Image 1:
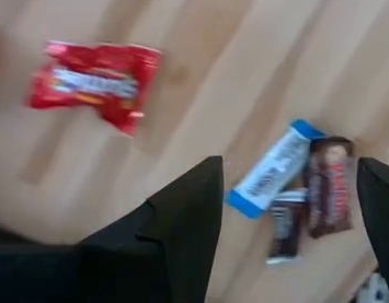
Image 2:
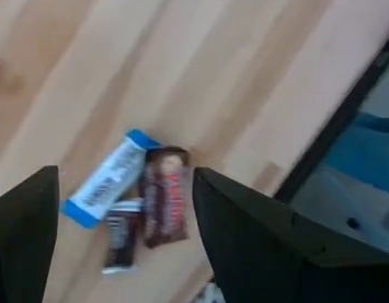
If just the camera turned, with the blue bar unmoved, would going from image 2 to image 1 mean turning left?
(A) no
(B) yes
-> (B)
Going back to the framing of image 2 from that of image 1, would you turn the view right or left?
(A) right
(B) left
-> (A)
